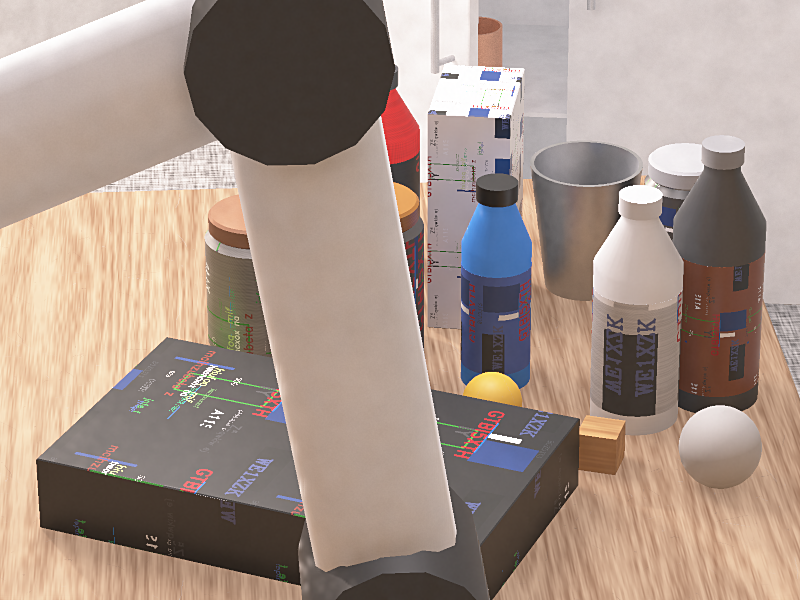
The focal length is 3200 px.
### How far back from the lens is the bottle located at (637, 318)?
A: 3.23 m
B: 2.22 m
B: 2.22 m

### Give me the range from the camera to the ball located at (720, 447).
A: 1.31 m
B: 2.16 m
B: 2.16 m

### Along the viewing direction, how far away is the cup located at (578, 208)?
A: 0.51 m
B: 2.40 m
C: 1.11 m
B: 2.40 m

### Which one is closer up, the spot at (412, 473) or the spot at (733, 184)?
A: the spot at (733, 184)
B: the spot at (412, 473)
B: the spot at (412, 473)

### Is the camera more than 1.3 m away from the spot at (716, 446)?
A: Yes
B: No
A: Yes

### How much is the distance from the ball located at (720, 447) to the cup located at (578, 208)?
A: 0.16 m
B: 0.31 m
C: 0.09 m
B: 0.31 m

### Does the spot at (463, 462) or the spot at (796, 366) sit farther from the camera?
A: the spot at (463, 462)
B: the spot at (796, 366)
B: the spot at (796, 366)

